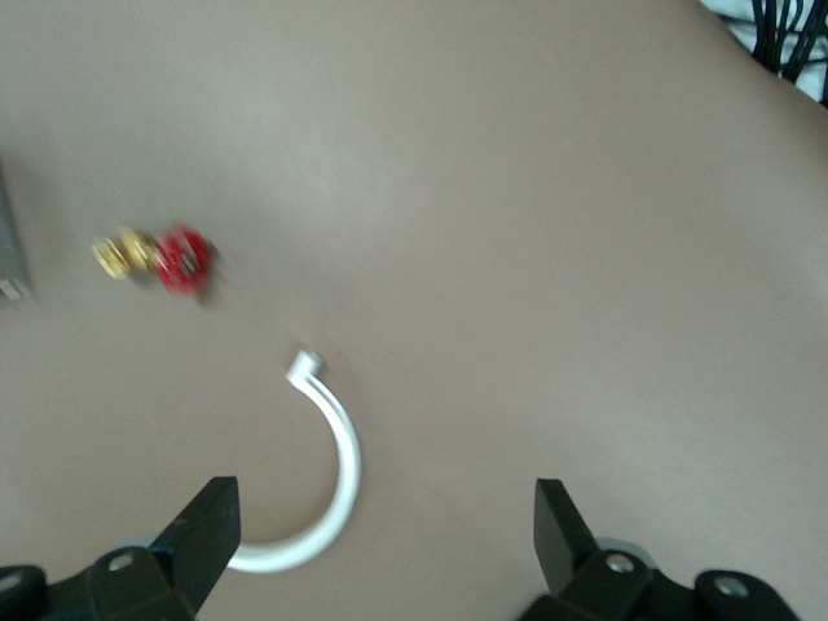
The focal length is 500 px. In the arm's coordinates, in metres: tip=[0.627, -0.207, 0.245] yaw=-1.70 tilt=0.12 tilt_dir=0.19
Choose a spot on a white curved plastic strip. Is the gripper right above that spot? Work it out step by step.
White curved plastic strip: pixel (282, 555)
Going straight down, the gripper lands at: (417, 398)
Gap right in the picture ≈ -0.108 m
Gap up in the picture ≈ -0.119 m
Picture right, in the arm's axes = (cos(yaw), sin(yaw)) = (cos(-1.70), sin(-1.70)) = (-0.129, -0.992)
Picture up, in the arm's axes = (-sin(yaw), cos(yaw)) = (0.992, -0.129)
Move = gap right × picture right + gap up × picture up = -0.108 × (-0.129, -0.992) + (-0.119) × (0.992, -0.129) = (-0.104, 0.122) m
New position = tip + move = (0.627, -0.207) + (-0.104, 0.122) = (0.523, -0.085) m
Distance to move = √((-0.104)² + 0.122²) = 0.160 m
Lined up (within 0.02 m)? 0.160 ≥ 0.02, so no
